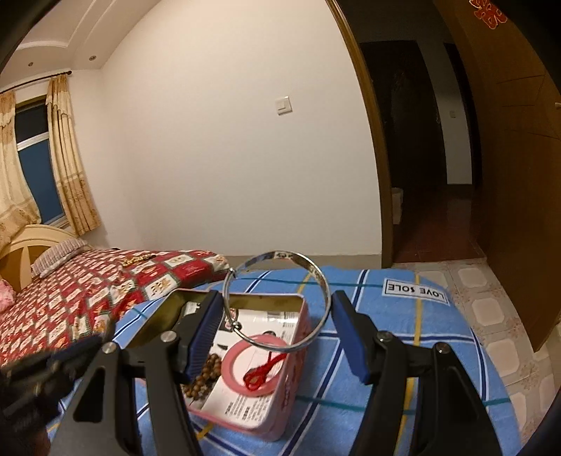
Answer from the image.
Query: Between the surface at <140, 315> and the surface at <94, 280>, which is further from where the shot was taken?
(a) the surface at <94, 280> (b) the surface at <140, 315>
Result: a
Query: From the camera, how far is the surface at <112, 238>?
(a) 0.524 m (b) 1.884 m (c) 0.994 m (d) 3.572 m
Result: b
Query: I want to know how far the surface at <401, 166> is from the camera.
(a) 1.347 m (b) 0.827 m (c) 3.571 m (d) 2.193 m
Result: d
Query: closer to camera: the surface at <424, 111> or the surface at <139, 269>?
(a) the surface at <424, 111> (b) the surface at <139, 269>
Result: b
